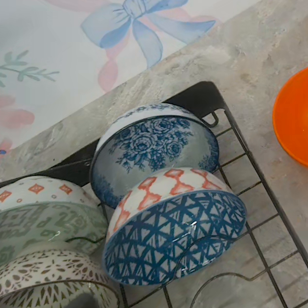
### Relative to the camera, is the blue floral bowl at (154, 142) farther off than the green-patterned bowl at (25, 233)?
Yes

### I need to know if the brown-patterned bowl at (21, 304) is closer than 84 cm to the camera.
Yes

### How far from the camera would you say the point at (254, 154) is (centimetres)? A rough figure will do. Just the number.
35

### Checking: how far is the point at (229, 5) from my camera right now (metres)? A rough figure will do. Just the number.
0.46

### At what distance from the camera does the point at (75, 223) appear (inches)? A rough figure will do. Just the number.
13

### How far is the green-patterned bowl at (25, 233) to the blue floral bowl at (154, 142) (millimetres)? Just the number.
132

